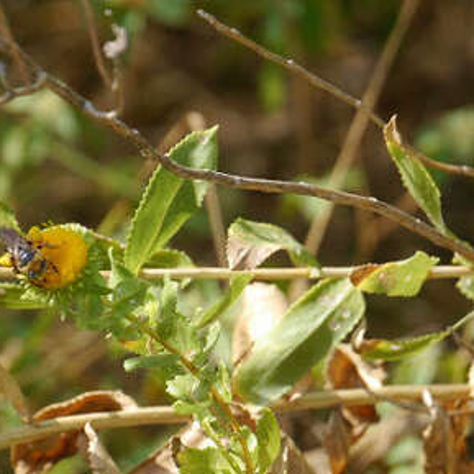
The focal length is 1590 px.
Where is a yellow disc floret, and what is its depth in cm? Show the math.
Pixel: (59, 255)
Endpoints: (51, 227), (68, 284)
Size in the image = sqrt((68 - 51)**2 + (284 - 227)**2) = 59 px
True size ~ 1.0 cm
Depth = focal length * true size / size in the image = 1590 * 1.0 / 59 = 26.9 cm
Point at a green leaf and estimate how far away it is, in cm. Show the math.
Pixel: (169, 199)
Endpoints: (128, 268), (214, 127)
Size in the image = sqrt((214 - 128)**2 + (268 - 127)**2) = 165 px
True size ~ 3.1 cm
Depth = focal length * true size / size in the image = 1590 * 3.1 / 165 = 29.9 cm
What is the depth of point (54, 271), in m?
0.271
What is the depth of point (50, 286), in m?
0.272
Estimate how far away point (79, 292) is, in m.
0.273
